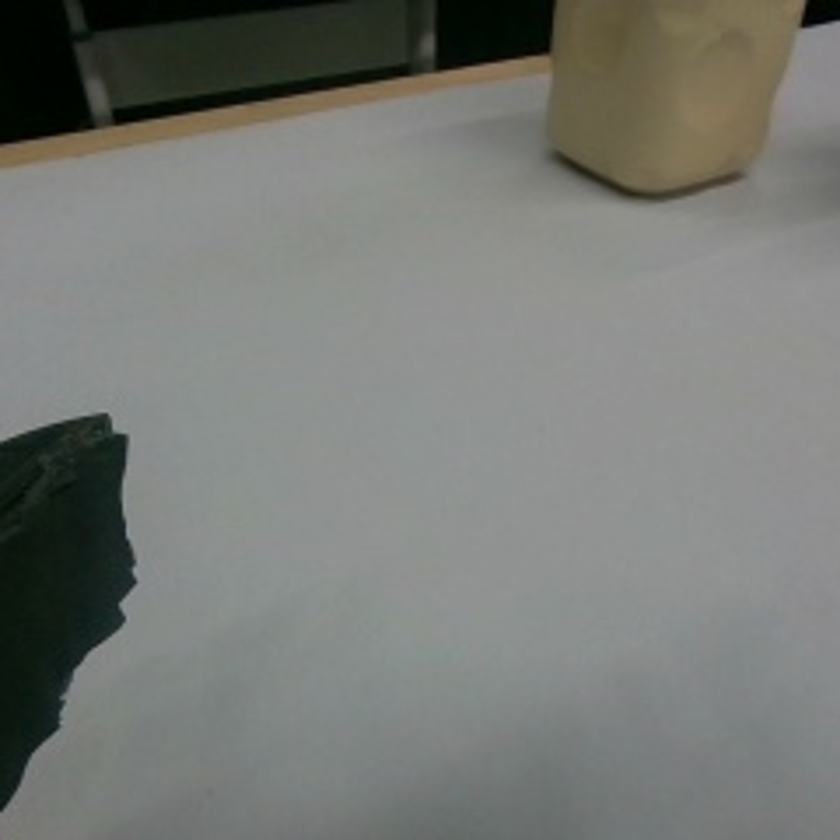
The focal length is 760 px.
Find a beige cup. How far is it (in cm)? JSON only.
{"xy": [666, 64], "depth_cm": 29.7}
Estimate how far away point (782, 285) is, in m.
0.28
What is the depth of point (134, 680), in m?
0.16
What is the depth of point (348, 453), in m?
0.21
